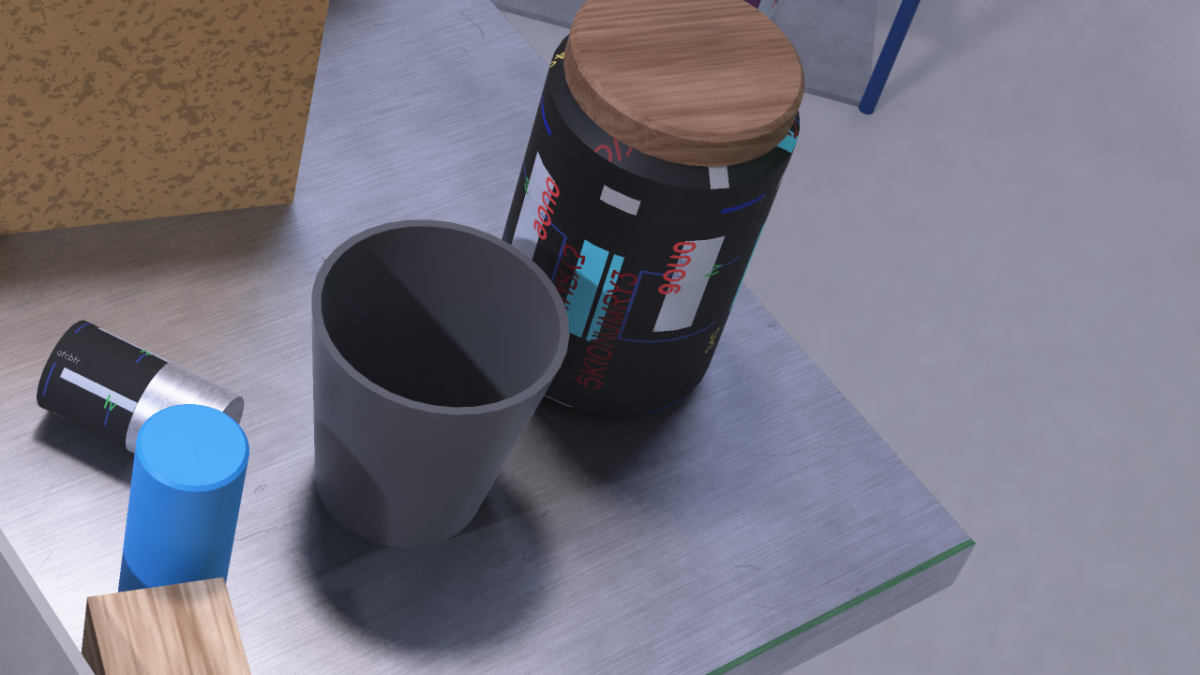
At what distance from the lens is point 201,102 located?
827mm

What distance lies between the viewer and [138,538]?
2.335ft

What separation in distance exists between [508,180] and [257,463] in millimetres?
181

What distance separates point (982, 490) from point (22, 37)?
4.134 ft

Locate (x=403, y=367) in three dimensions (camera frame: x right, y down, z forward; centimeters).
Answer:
(-6.8, 1.0, 80.8)

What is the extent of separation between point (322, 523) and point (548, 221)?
128mm

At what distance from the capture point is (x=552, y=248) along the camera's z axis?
796mm

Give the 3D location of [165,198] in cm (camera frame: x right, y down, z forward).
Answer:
(-16.1, -5.2, 85.8)

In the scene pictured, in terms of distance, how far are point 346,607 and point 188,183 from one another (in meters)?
0.184

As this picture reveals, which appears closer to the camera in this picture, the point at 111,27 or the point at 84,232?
the point at 111,27

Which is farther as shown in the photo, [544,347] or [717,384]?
[717,384]

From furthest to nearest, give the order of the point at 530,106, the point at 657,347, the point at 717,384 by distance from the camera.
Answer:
the point at 530,106 > the point at 717,384 > the point at 657,347

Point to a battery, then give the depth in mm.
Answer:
[120, 385], 768 mm

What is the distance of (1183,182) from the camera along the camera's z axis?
7.325 ft

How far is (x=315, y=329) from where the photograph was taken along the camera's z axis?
0.730m

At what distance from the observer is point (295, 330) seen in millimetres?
842

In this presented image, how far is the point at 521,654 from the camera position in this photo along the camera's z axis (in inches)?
30.29

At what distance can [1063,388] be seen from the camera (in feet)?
6.582

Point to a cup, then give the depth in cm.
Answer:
(431, 349), 80.3 cm
